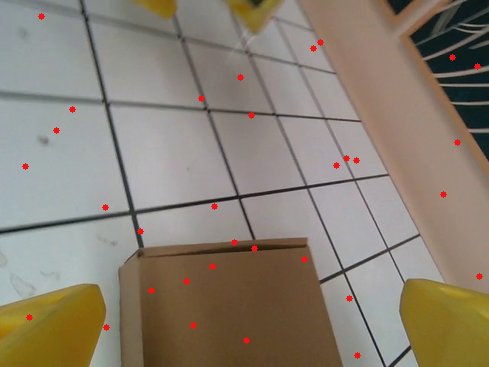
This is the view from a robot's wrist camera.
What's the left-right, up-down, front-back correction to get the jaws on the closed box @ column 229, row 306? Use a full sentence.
For the jaws to reach the closed box @ column 229, row 306, they need to travel 1.1 cm left, 7.6 cm down and 6.5 cm forward.

